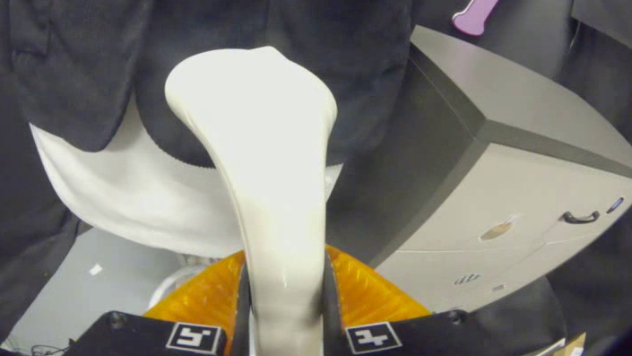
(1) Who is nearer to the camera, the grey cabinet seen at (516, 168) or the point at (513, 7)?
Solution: Looks like the grey cabinet seen at (516, 168).
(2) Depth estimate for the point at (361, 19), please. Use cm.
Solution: The point at (361, 19) sits about 15.5 cm away.
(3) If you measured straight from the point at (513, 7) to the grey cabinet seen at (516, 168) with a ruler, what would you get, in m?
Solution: It's about 0.818 m.
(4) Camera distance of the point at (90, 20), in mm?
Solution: Approximately 115 mm.
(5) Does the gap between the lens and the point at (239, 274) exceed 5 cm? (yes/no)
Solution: yes
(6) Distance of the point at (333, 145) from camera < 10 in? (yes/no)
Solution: yes
